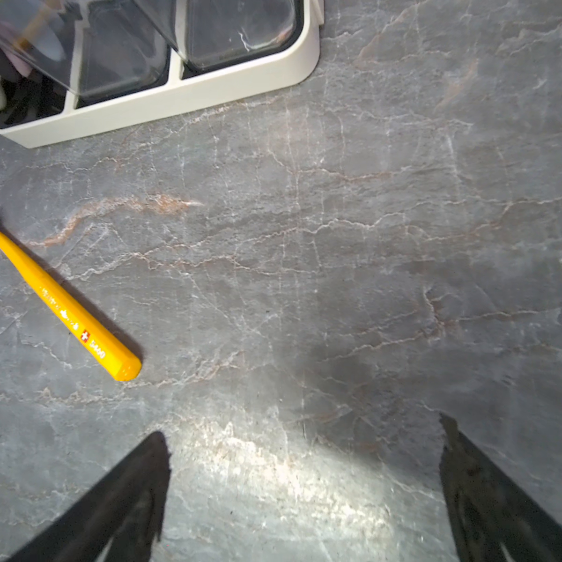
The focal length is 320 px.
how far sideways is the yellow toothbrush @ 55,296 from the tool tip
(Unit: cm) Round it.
15 left
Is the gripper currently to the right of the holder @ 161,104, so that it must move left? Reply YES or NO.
YES
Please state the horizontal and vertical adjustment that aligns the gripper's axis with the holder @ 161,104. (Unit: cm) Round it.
8 left, then 9 up
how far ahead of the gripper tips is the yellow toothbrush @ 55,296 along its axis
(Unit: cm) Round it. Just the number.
10
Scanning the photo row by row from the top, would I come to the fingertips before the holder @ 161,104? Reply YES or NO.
NO
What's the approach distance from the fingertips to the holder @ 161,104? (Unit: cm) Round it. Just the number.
14
